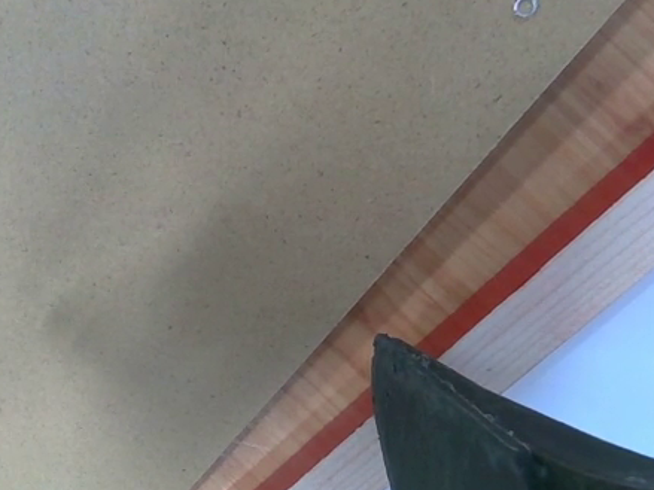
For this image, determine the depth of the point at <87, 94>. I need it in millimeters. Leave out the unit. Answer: 144
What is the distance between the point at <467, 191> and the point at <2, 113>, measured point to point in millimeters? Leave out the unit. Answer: 114
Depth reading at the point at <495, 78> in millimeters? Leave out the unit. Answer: 150
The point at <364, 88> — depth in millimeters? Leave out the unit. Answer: 148
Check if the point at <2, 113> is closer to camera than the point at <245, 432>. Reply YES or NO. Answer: YES
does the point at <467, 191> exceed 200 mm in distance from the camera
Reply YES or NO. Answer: NO
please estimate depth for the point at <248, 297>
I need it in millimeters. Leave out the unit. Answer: 156
